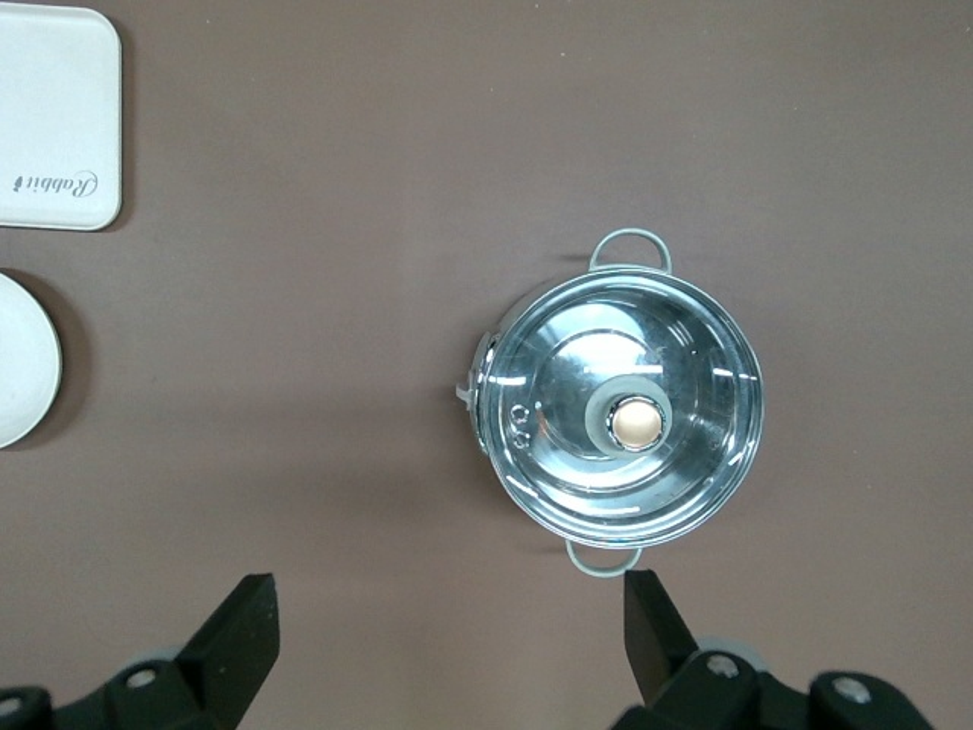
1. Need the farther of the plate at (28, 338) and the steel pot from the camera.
The plate
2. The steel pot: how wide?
Around 24.2 cm
